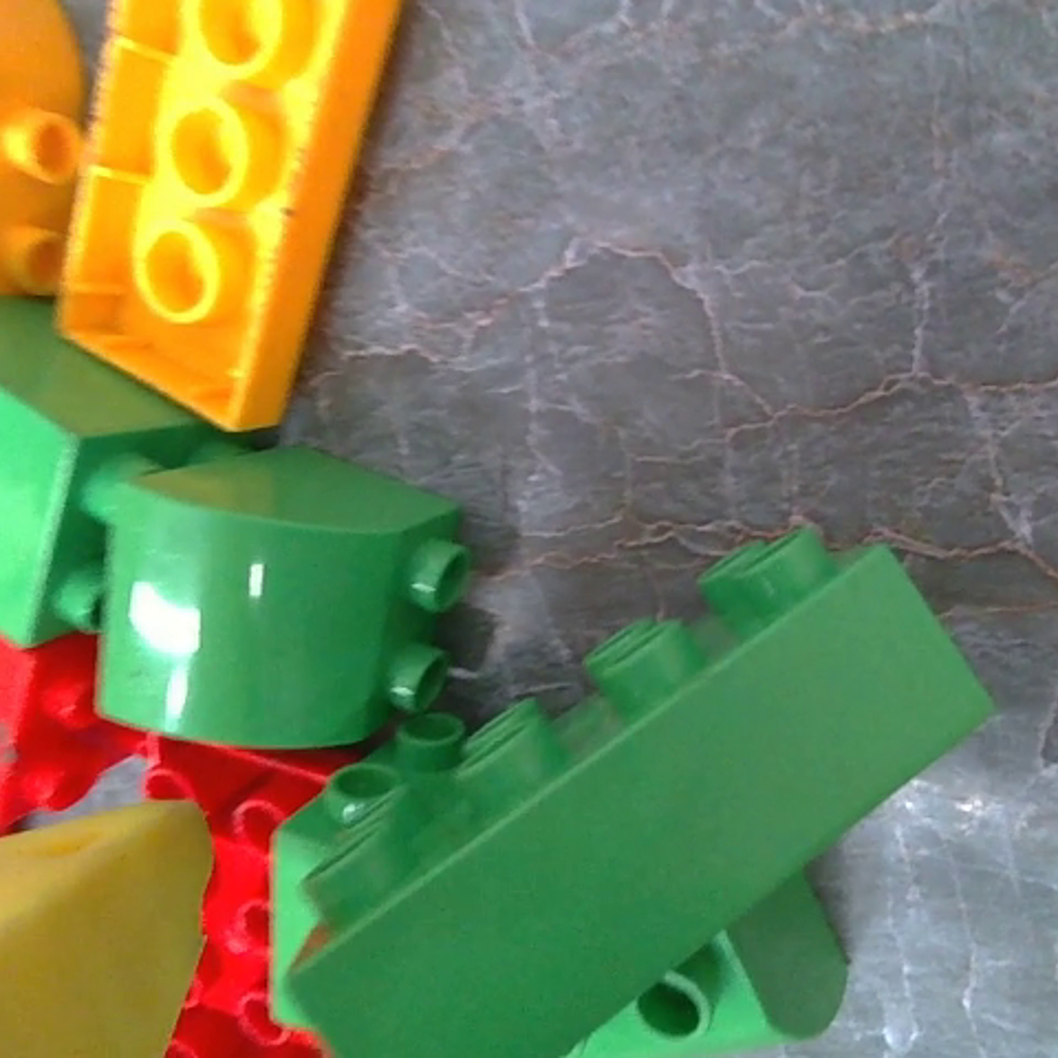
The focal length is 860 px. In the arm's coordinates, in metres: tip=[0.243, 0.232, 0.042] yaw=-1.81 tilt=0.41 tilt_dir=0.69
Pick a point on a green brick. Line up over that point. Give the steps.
Green brick: at (514, 893)
Going straight down, the gripper lands at: (647, 845)
Offset right in the picture ≈ -0.004 m
Offset up in the picture ≈ 0.007 m, ignoring height (the point only appears below the landing spot because of the viewpoint)
Picture right, in the arm's axes = (cos(yaw), sin(yaw)) = (cos(-1.81), sin(-1.81)) = (-0.237, -0.972)
Picture up, in the arm's axes = (-sin(yaw), cos(yaw)) = (0.972, -0.237)
Move = offset right × picture right + offset up × picture up = -0.004 × (-0.237, -0.972) + 0.007 × (0.972, -0.237) = (0.008, 0.002) m
New position = tip + move = (0.243, 0.232) + (0.008, 0.002) = (0.251, 0.234) m
Length of the move = √(0.008² + 0.002²) = 0.008 m
Lined up before the move (within 0.02 m)? 0.008 < 0.02, so yes
